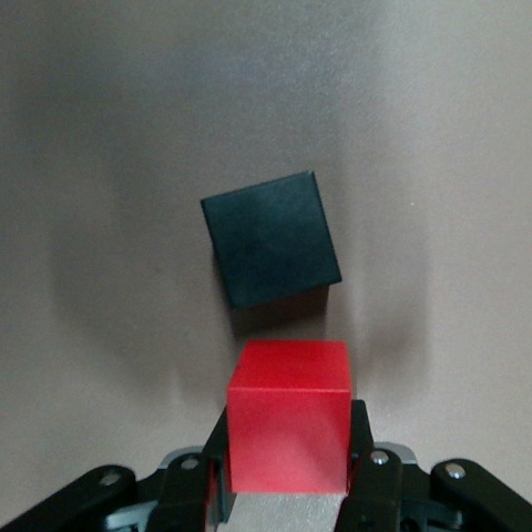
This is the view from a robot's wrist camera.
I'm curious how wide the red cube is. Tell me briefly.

Around 35 millimeters, I'd say.

